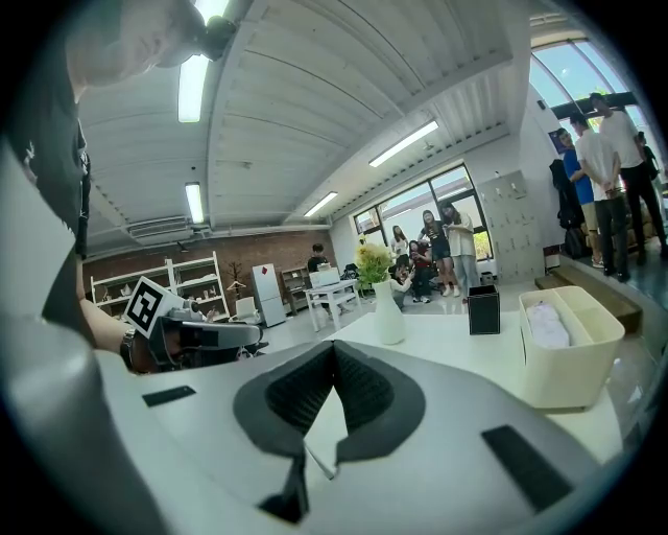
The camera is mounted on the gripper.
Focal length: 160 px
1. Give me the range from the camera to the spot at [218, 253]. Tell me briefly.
I'd say 3.59m.
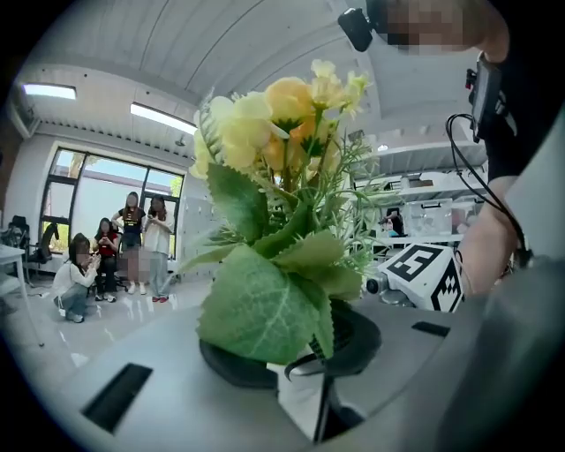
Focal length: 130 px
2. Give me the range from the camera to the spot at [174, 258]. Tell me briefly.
I'd say 2.64m.
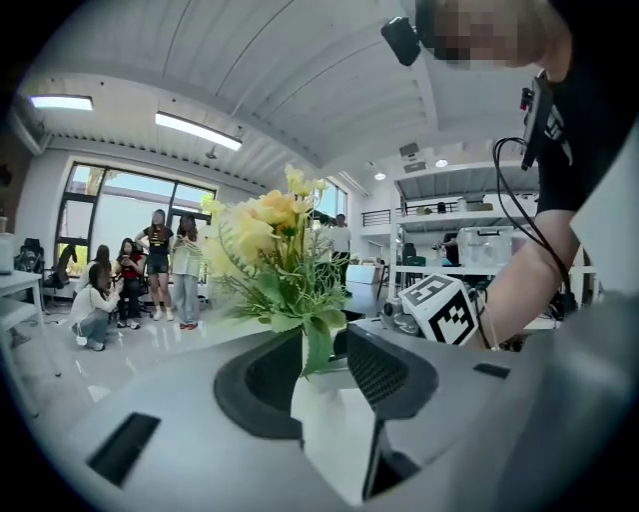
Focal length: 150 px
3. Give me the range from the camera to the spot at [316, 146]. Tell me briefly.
I'd say 2.22m.
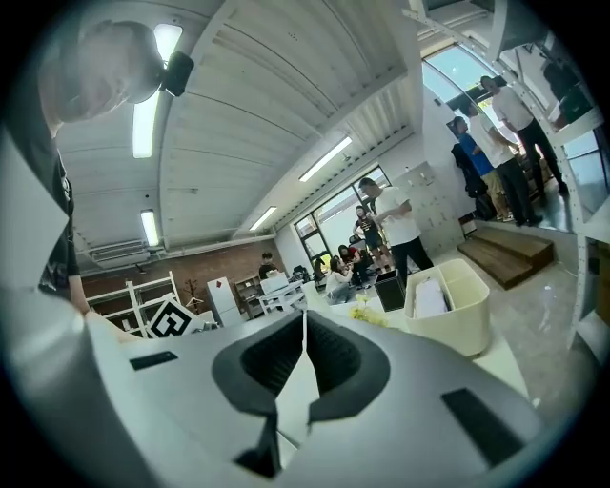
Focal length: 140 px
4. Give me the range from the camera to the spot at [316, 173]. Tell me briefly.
I'd say 3.43m.
